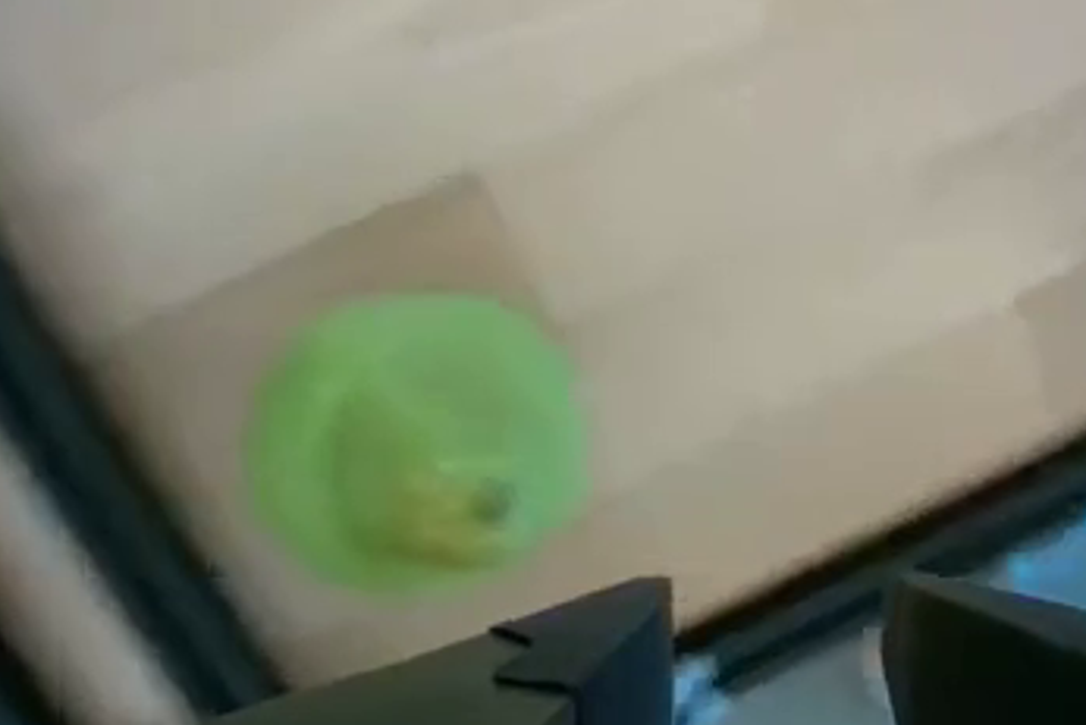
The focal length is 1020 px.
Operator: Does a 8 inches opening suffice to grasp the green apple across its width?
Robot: Yes
